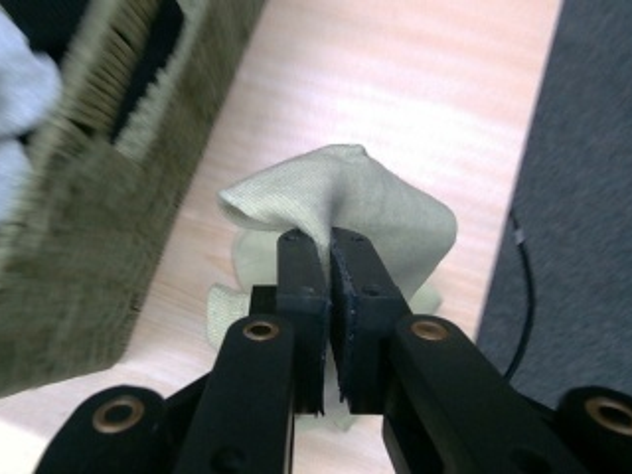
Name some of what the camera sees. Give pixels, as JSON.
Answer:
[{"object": "beige sock", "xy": [368, 202]}]

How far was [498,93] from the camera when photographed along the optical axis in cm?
24.5

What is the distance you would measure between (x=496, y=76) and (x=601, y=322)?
2.547ft

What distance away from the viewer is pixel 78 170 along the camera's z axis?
12.9cm

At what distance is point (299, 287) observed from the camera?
81 mm

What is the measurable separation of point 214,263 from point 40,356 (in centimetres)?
9.9

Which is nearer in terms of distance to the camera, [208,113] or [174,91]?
[174,91]

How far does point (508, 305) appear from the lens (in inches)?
33.47

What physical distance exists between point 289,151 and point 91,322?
132 millimetres

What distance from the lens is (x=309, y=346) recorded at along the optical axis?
3.11 inches

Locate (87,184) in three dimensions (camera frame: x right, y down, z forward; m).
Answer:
(-0.075, -0.017, 0.135)

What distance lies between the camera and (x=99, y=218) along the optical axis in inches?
5.89

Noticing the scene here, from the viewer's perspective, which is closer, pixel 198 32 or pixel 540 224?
pixel 198 32

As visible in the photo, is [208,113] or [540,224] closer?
[208,113]

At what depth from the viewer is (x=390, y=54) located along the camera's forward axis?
0.247 meters

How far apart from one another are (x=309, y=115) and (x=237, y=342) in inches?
7.61

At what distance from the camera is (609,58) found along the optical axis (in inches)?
36.11

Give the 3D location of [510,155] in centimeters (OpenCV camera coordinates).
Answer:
(10.4, -4.4, 24.0)
